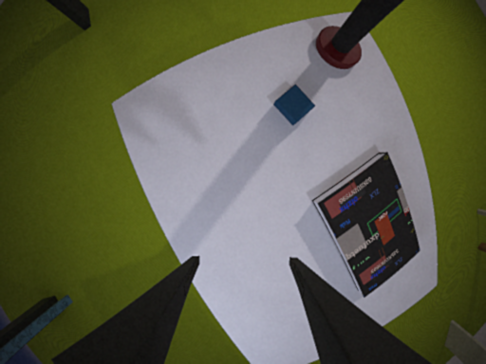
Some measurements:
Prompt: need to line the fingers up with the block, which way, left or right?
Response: Right

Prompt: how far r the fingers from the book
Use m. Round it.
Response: 0.28 m

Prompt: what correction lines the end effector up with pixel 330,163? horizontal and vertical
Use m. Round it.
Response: Right by 0.15 m, then up by 0.07 m

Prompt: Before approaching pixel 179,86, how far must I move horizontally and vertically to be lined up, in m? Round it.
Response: Left by 0.11 m, then up by 0.20 m

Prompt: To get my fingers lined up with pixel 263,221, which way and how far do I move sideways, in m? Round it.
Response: Right by 0.03 m

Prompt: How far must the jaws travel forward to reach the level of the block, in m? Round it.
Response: 0.18 m

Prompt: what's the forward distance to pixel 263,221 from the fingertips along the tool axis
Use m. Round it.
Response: 0.20 m

